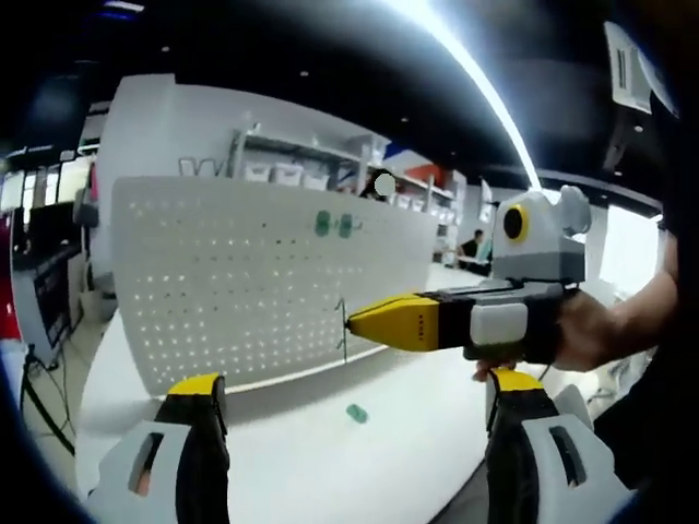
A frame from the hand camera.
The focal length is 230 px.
Check whether the distance from the camera to pixel <208, 233> is below 10cm. True or false?
Answer: False.
distance from camera to pixel <489, 423> in cm? Roughly is fine. Just the number.
Answer: 7
i need the depth for pixel <288, 308>
Give it in cm. Roughly is fine. Just the number.
Answer: 39
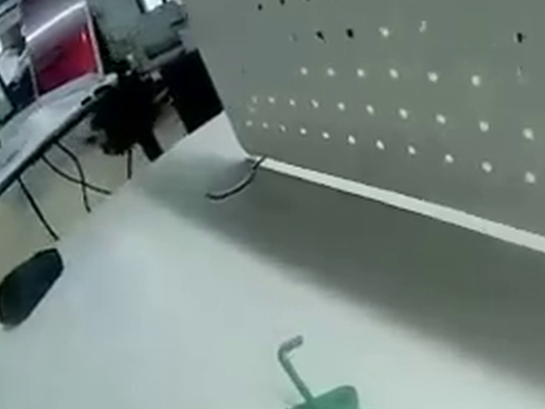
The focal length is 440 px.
Check whether the distance from the camera to pixel <241, 151> is below 22cm. True or false?
Answer: False.
distance from camera to pixel <195, 122> in cm? Roughly is fine. Just the number.
Answer: 263
i need the depth for pixel <412, 326>
Give it in cm. Roughly is fine. Just the number.
Answer: 21
